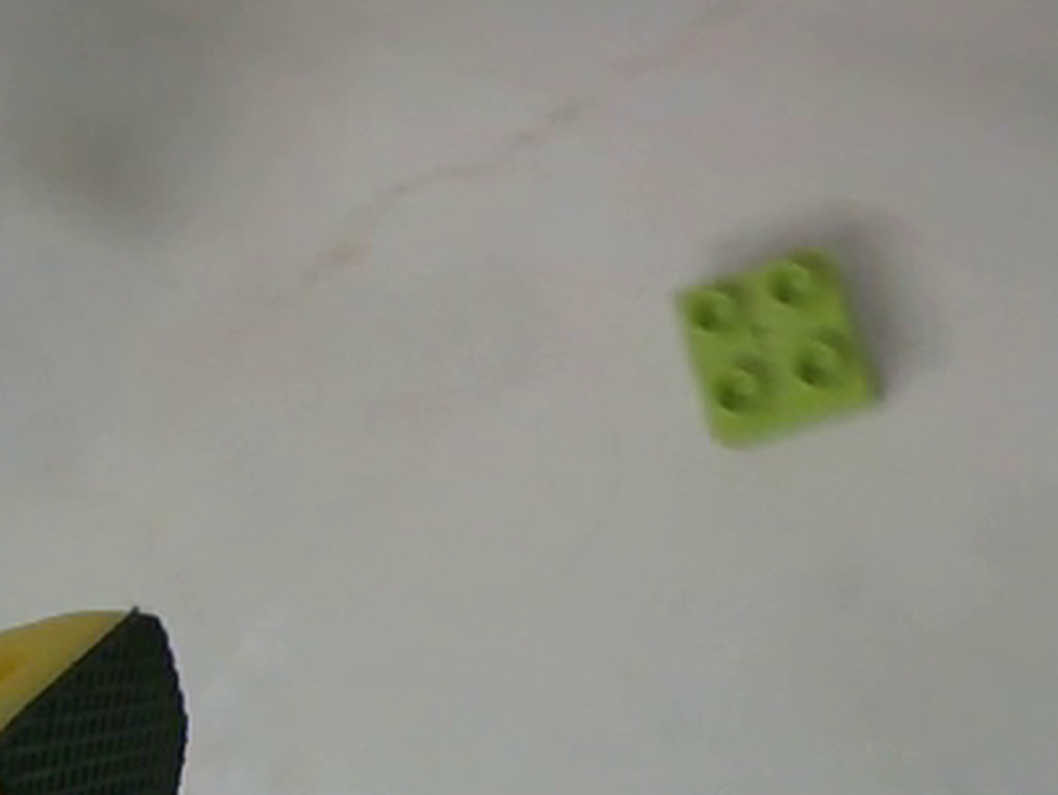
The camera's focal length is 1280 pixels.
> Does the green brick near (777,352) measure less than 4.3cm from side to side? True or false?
True.
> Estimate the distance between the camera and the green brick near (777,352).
24.6cm or so.
